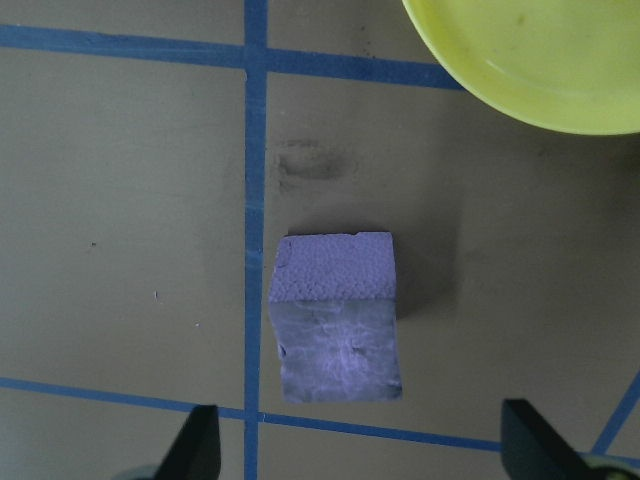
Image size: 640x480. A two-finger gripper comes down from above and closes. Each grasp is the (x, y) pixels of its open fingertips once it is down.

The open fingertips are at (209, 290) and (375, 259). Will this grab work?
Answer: No

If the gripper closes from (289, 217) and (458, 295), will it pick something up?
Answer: No

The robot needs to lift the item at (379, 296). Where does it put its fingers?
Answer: [[266, 315], [417, 310]]

